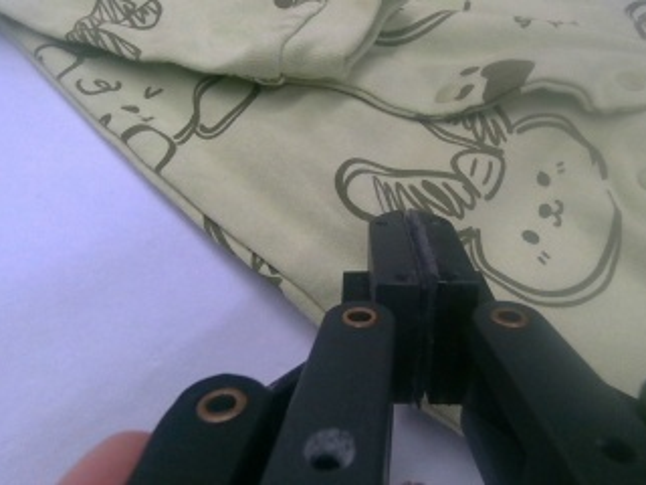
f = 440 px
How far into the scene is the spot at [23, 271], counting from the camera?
125 millimeters or so.
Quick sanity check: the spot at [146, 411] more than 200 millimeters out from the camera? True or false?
false
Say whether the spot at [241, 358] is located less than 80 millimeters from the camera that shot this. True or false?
false
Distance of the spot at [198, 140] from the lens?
145 millimeters, roughly.
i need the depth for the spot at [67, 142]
It's about 149 millimeters away.
